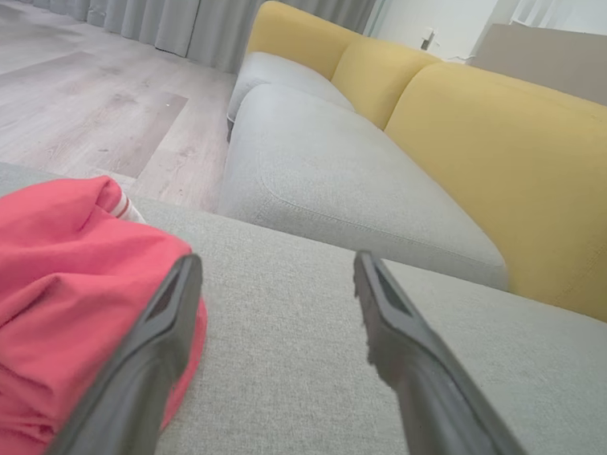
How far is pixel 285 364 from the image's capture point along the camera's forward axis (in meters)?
0.280

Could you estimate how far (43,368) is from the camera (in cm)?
15.4

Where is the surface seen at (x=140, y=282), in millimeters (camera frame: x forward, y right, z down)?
(179, -77, 26)

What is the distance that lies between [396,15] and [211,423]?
3259 millimetres

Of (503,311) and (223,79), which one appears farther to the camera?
(223,79)

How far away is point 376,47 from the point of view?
215.2cm

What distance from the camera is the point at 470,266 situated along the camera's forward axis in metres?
0.766

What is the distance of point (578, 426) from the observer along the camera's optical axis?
34.5 centimetres

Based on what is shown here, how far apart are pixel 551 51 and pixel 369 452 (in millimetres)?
1595

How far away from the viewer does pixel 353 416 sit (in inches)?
10.34

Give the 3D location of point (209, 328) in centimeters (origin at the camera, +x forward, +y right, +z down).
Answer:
(28.2, -6.9, 7.4)

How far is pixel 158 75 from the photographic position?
2548 mm

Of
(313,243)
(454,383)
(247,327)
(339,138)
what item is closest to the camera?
(454,383)

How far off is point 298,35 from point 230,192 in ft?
7.530

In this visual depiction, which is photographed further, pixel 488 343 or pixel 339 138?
pixel 339 138

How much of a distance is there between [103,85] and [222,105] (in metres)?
0.740

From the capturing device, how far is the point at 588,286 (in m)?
0.750

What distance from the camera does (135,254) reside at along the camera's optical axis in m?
0.201

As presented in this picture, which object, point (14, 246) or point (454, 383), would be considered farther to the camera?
point (14, 246)

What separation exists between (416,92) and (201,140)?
938mm

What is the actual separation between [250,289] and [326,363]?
92mm

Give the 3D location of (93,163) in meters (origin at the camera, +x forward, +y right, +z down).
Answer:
(1.214, -0.677, -0.208)

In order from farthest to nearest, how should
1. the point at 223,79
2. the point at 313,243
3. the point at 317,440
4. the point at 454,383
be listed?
1. the point at 223,79
2. the point at 313,243
3. the point at 317,440
4. the point at 454,383
